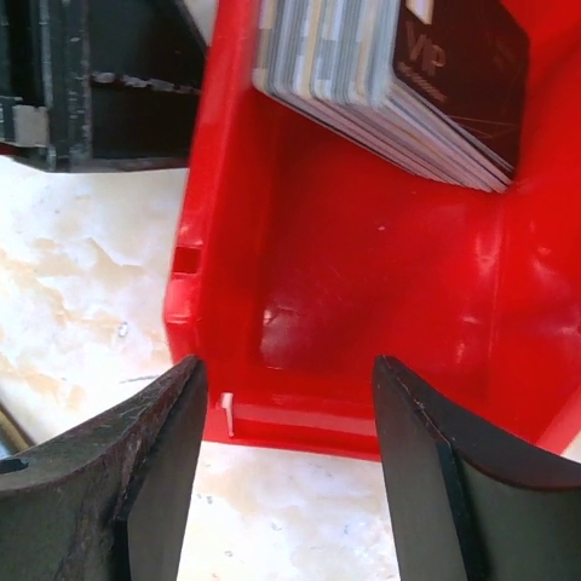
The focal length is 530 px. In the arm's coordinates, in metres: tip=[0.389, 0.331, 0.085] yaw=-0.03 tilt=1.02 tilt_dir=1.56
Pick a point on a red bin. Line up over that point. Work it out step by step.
Red bin: pixel (349, 260)
Where the gripper would land: (298, 368)
Gap right in the image: about 0.021 m
Gap up in the image: about 0.044 m
Image right, in the arm's axes = (cos(yaw), sin(yaw)) = (cos(-0.03), sin(-0.03)) = (1.000, -0.030)
Image up, in the arm's axes = (-sin(yaw), cos(yaw)) = (0.030, 1.000)
Move = gap right * image right + gap up * image up = 0.021 * (1.000, -0.030) + 0.044 * (0.030, 1.000) = (0.022, 0.043) m
Target = tip + move = (0.389, 0.331) + (0.022, 0.043) = (0.411, 0.374) m
Distance to move = sqrt(0.022^2 + 0.043^2) = 0.048 m
Lined up to begin with (within 0.02 m)? 0.048 >= 0.02, so no
